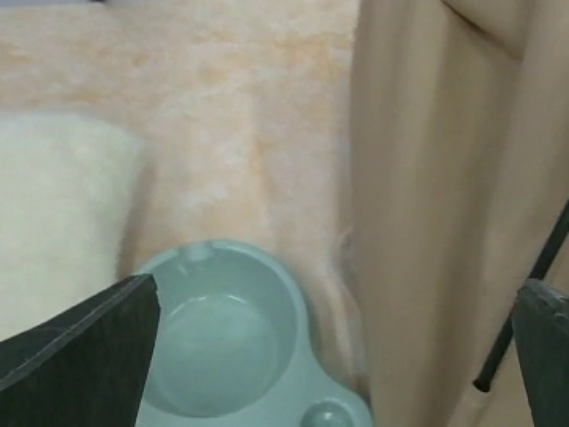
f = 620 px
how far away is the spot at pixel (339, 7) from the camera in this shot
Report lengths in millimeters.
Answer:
About 671 millimeters
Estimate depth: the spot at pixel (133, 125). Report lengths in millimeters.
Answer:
About 580 millimeters
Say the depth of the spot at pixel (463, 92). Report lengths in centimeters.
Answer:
About 35.9 centimeters
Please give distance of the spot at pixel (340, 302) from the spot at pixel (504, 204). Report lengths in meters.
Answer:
About 0.215 meters
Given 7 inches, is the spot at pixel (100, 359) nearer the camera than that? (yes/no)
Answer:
Yes
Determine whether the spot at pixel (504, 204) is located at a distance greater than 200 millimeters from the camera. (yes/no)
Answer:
Yes
